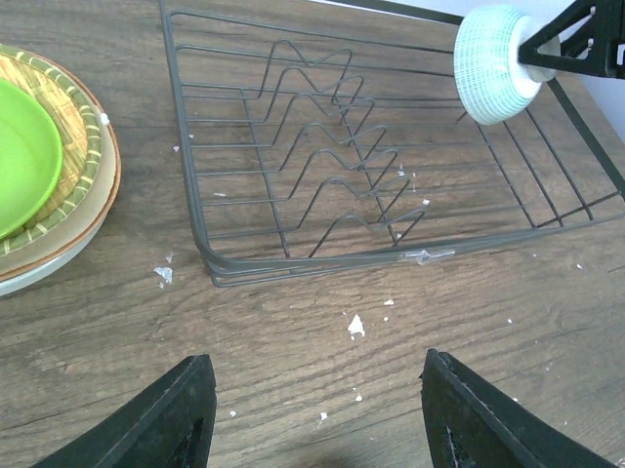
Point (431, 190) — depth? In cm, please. around 43.9 cm
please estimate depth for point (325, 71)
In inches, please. around 18.4 in
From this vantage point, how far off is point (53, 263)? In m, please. around 0.248 m
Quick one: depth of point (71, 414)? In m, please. around 0.238 m
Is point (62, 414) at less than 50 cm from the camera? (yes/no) yes
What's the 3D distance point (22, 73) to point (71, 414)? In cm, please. around 24.2 cm
